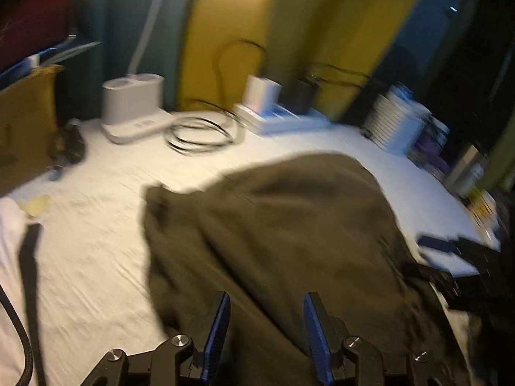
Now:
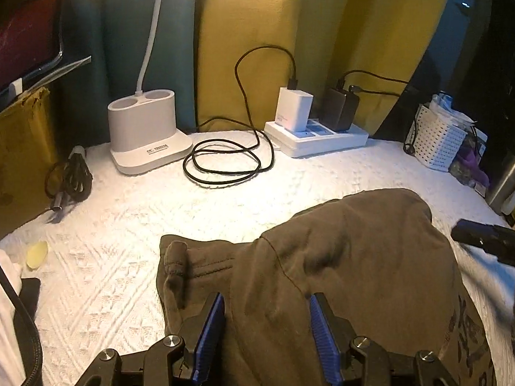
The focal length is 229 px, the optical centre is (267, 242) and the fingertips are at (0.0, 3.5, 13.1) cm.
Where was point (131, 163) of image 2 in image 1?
[121, 133]
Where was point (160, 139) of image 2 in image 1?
[146, 115]
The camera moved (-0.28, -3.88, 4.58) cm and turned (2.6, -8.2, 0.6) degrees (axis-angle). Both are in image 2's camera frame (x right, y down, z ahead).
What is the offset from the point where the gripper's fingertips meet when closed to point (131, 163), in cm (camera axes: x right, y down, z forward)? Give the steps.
In image 1: (121, 133)
Lens distortion: too large to triangulate
Depth ~ 21.5 cm
Right of the camera ~ -15.5 cm
Down from the camera ~ -9.0 cm
From the fingertips = (right, down, depth) - fingertips = (-15.5, -9.0, 21.5) - (0.0, 3.5, 13.1) = (-15.5, -12.5, 8.4) cm
Between the fingers? no
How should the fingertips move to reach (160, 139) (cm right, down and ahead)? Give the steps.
In image 1: (146, 115)
Lens distortion: too large to triangulate
Depth ~ 25.1 cm
Right of the camera ~ -14.0 cm
Down from the camera ~ -13.3 cm
From the fingertips = (right, down, depth) - fingertips = (-14.0, -13.3, 25.1) - (0.0, 3.5, 13.1) = (-14.0, -16.8, 12.0) cm
Between the fingers? no
